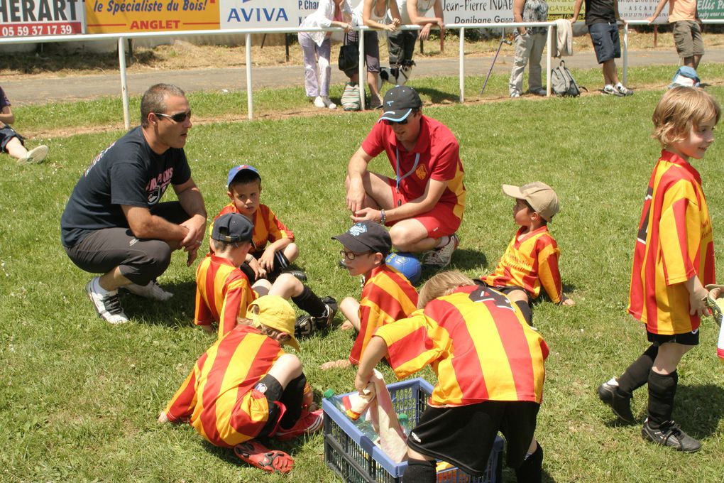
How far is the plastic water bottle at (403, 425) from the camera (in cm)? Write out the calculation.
Endpoints: (400, 413), (406, 435)
True size ≈ 12.1 cm
Size in pixels = √((406 - 400)² + (435 - 413)²) = 23 px
Focal length ≈ 780 px
Distance = focal length × true size / size in pixels = 780 × 12.1 / 23 = 410.3 cm
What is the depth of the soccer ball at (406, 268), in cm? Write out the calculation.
Endpoints: (387, 256), (419, 280)
True size ≈ 31.6 cm
Size in pixels = √((419 - 387)² + (280 - 256)²) = 40 px
Distance = focal length × true size / size in pixels = 780 × 31.6 / 40 = 616.2 cm
